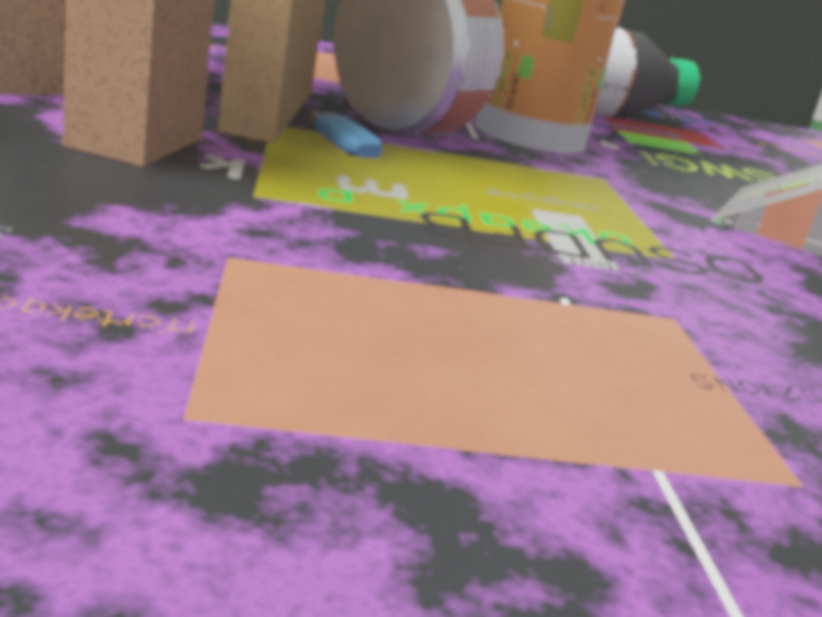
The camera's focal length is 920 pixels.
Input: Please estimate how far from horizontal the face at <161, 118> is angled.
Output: 90°
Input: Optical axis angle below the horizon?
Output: 24°
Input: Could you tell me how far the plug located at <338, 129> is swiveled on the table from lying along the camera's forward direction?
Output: 33°
